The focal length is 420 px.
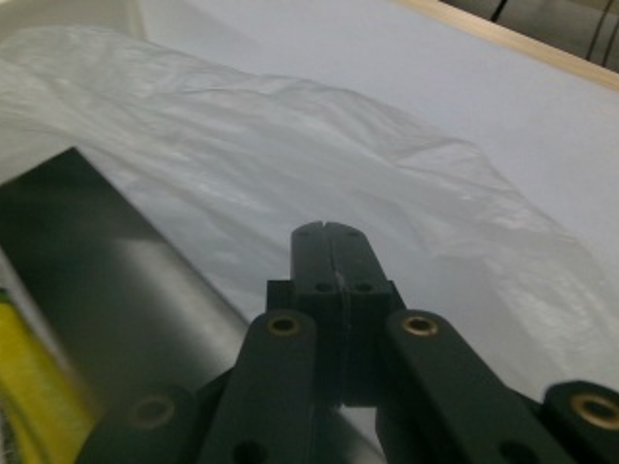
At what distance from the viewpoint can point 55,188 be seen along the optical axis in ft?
0.522

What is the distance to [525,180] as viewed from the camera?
0.241 m

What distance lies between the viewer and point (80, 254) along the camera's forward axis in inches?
5.24

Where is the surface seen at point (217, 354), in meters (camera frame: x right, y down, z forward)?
(-0.024, 0.032, 0.109)

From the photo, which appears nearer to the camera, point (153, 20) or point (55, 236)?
point (55, 236)

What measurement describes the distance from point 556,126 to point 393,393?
0.258 meters

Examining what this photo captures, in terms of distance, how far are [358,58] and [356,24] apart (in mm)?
51

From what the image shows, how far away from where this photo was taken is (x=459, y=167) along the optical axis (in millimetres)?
248

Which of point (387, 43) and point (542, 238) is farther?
point (387, 43)

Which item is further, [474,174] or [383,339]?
[474,174]

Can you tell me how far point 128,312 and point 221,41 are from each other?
27.5 cm

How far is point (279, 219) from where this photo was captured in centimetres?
22.3

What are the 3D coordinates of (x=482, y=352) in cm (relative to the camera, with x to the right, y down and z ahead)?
(7.4, 5.2, 18.4)

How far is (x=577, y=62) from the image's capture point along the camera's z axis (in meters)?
0.330

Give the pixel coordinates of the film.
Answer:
(420,165)

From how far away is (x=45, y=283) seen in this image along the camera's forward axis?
12.9 centimetres

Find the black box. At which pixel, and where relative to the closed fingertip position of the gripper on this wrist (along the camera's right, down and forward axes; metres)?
(111,281), offset (-0.067, 0.010, 0.021)

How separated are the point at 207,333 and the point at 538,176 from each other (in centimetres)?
20.9

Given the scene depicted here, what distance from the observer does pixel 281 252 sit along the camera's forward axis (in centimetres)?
20.8
